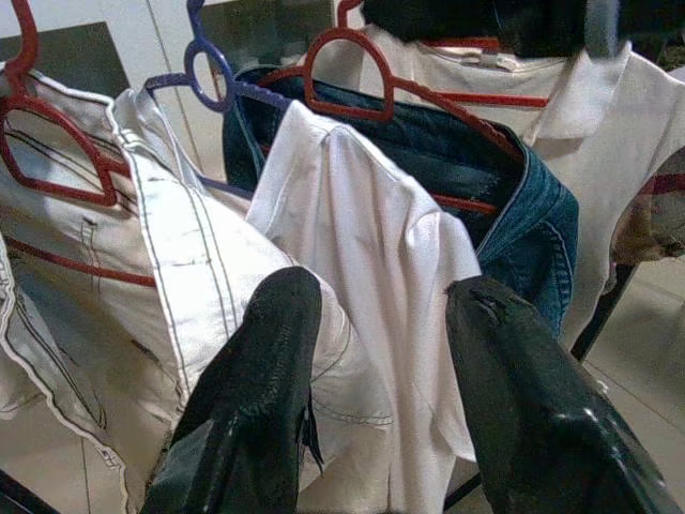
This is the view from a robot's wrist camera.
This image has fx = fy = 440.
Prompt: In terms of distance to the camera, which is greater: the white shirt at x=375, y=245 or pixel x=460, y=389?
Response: That's the white shirt at x=375, y=245.

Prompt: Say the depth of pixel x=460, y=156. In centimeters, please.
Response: Looks like 31.5 centimeters.

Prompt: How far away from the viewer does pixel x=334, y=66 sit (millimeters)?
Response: Around 392 millimeters.

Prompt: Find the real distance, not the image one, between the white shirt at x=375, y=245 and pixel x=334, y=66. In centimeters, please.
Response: approx 19.9 centimeters

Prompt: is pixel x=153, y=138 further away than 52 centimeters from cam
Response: No.

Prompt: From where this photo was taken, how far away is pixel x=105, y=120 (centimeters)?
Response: That's 21.9 centimeters.

